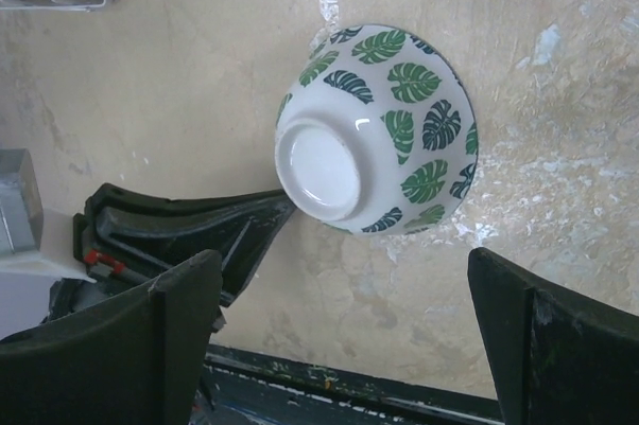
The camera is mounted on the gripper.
Q: What forward distance along the approach axis separates the fingertips from the green-and-white leaf-patterned ceramic bowl near (378, 139)? Round it.
A: Roughly 0.06 m.
Q: Left of the end effector or right of it, where's the green-and-white leaf-patterned ceramic bowl near (378, 139)?
A: Right.
